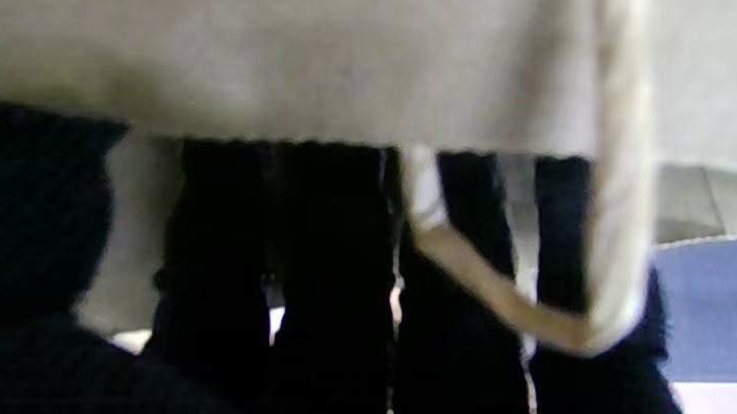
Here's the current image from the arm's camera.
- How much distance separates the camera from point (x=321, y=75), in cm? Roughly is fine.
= 7
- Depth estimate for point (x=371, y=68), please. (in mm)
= 71
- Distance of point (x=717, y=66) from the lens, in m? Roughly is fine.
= 0.07
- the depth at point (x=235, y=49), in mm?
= 67
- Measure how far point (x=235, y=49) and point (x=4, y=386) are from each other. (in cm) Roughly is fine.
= 4
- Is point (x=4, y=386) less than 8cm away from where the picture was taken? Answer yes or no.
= Yes
